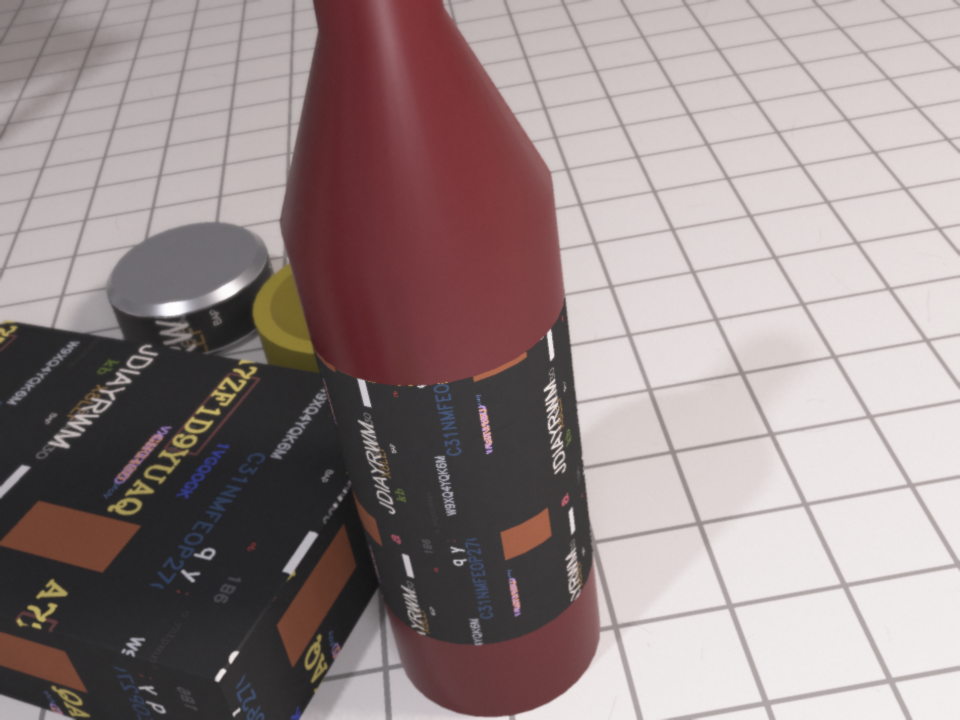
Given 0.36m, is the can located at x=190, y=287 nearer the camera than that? No
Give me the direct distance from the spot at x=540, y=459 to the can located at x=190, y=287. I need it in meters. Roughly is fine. 0.30
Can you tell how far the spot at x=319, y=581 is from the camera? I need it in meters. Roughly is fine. 0.41
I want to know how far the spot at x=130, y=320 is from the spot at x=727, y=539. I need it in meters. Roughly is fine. 0.32
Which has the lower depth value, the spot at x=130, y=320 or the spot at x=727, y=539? spot at x=727, y=539
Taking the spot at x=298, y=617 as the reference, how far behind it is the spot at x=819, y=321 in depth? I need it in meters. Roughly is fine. 0.15
